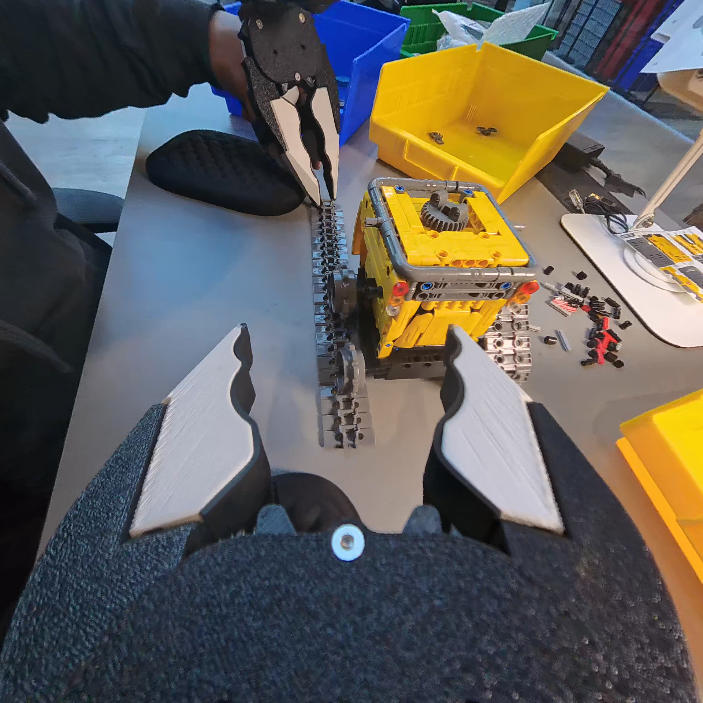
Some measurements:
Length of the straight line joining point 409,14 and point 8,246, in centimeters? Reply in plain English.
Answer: Between point 409,14 and point 8,246, the distance is 76.1 centimeters.
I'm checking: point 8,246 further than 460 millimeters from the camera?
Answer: No.
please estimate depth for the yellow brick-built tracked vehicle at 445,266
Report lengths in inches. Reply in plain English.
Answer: From the viewpoint of this photo, the yellow brick-built tracked vehicle at 445,266 is 6.1 inches away.
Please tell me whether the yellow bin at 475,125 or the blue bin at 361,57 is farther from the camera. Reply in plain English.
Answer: Of the yellow bin at 475,125 and the blue bin at 361,57, the one with the larger depth is the yellow bin.
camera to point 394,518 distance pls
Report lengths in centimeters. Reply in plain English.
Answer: The camera is separated from point 394,518 by 19.3 centimeters.
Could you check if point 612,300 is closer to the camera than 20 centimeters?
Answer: No.
